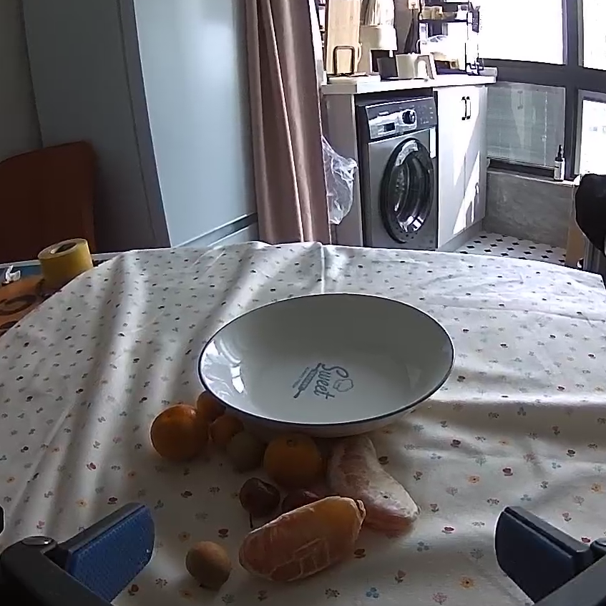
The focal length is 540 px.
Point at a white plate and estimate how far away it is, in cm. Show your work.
Pixel: (328, 365)
Edges: (199, 365), (451, 365)
Size in pixels = 451 - 199 = 252 px
Real size ≈ 20.2 cm
Depth = focal length * real size / size in pixels = 540 * 20.2 / 252 = 43.3 cm
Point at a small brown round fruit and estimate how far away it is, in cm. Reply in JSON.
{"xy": [205, 562], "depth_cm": 29.1}
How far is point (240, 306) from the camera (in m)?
0.589
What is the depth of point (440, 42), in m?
2.490
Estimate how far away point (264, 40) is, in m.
1.218
